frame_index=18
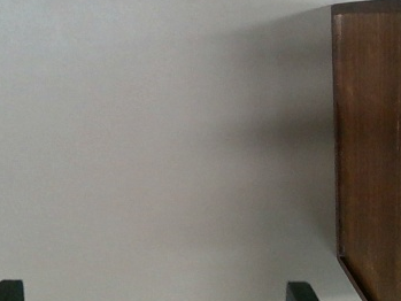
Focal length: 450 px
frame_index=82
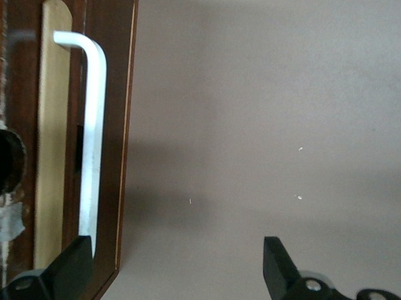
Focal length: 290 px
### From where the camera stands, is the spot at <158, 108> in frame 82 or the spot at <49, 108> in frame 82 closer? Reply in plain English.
The spot at <49, 108> in frame 82 is closer to the camera.

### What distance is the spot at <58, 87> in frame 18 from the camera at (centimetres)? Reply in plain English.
Roughly 56.7 cm from the viewpoint.

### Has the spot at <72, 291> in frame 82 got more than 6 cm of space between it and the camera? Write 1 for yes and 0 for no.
1

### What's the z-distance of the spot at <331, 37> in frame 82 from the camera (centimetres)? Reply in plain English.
I'd estimate 30.3 cm.

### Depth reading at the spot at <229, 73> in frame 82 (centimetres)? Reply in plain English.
Around 32.1 cm.

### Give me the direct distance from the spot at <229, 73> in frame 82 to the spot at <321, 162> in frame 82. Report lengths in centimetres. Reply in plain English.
Looks like 13.9 cm.

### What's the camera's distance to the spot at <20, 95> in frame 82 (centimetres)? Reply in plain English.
16.4 cm or so.

